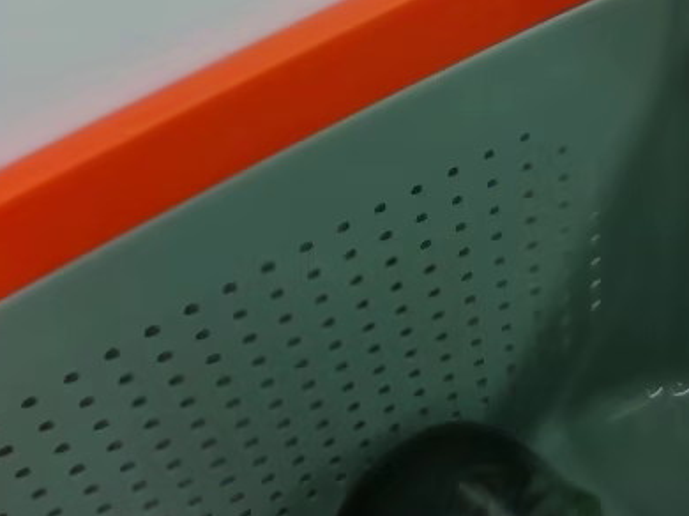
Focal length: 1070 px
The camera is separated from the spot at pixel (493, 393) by 33.2 cm.
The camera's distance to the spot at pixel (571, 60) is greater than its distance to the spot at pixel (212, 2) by 4.1 cm.
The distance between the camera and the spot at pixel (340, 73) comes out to 22.1 cm.
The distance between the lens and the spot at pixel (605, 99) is 26.3 cm.
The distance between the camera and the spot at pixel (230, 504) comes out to 30.1 cm.
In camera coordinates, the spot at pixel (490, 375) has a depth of 32.5 cm.
